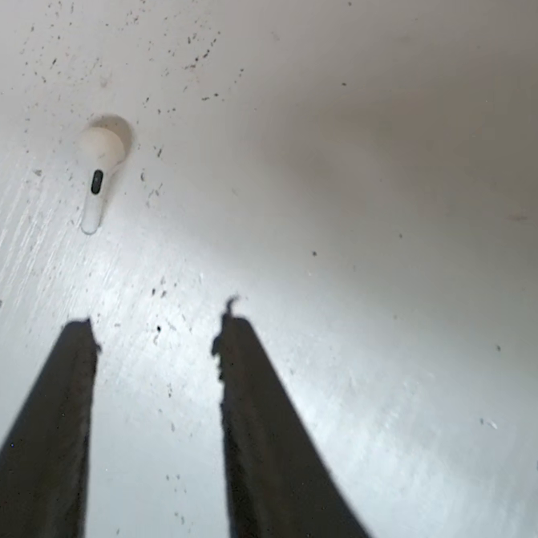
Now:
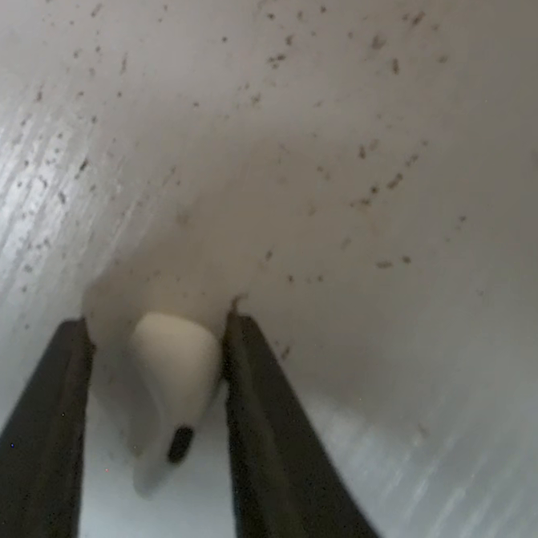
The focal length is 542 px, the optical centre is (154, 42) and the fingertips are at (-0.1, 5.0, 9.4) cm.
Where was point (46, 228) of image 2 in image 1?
[36, 96]
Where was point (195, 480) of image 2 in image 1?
[117, 216]
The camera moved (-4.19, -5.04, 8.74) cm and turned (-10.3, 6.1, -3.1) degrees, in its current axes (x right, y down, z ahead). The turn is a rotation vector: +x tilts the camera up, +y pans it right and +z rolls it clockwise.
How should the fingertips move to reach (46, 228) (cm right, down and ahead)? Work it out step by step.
In image 1: (36, 96)
Lens distortion: small
Without the rotation = (36, 96) rotated by (10.3, -6.1, 3.1) degrees = (-26, -10)
Disparity in y = -10 − 228 = -238 px
Pixels from centre = -10 − 42 = -52 px
Depth = (focal length × move down − pixels from centre × move ahead) / disparity = (542 × (-5.04) − (-52) × 8.74) / (-238) = (-2731.68 − (-454.48)) / (-238) = -2277.2 / (-238) = 9.6 cm
Right of the camera ≈ -1.9 cm
Down from the camera ≈ 3.1 cm
From the fingertips = (right, down, depth) − fingertips = (-1.9, 3.1, 9.6) − (-0.1, 5.0, 9.4) = (-1.8, -1.9, 0.2) cm
Is that point where the fingertips would close? maybe
